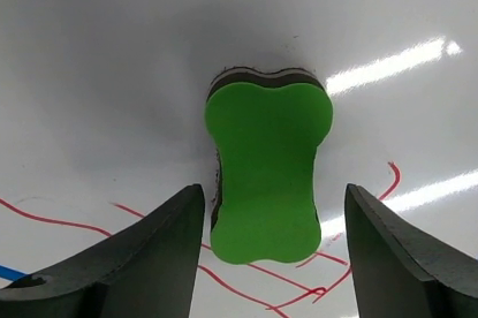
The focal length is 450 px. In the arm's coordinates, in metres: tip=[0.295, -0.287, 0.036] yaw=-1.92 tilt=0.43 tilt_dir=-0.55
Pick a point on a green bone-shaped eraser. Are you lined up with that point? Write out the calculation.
Green bone-shaped eraser: pixel (266, 169)
Where the gripper would land: (273, 195)
Offset right in the picture ≈ -0.002 m
Offset up in the picture ≈ 0.010 m
Picture right, in the arm's axes = (cos(yaw), sin(yaw)) = (cos(-1.92), sin(-1.92)) = (-0.342, -0.940)
Picture up, in the arm's axes = (-sin(yaw), cos(yaw)) = (0.940, -0.342)
Move = offset right · picture right + offset up · picture up = -0.002 · (-0.342, -0.940) + 0.010 · (0.940, -0.342) = (0.010, -0.002) m
Target = tip + move = (0.295, -0.287) + (0.010, -0.002) = (0.305, -0.289) m
Length of the move = √(0.010² + (-0.002)²) = 0.010 m
Lined up (within 0.02 m)? 0.010 < 0.02, so yes
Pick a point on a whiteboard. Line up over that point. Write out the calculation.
Whiteboard: pixel (80, 21)
Where the gripper would land: (273, 195)
Offset right in the picture ≈ -0.057 m
Offset up in the picture ≈ 0.055 m
Picture right, in the arm's axes = (cos(yaw), sin(yaw)) = (cos(-1.92), sin(-1.92)) = (-0.342, -0.940)
Picture up, in the arm's axes = (-sin(yaw), cos(yaw)) = (0.940, -0.342)
Move = offset right · picture right + offset up · picture up = -0.057 · (-0.342, -0.940) + 0.055 · (0.940, -0.342) = (0.071, 0.035) m
Target = tip + move = (0.295, -0.287) + (0.071, 0.035) = (0.366, -0.252) m
Length of the move = √(0.071² + 0.035²) = 0.079 m
Already lined up (within 0.02 m)? 0.079 ≥ 0.02, so no
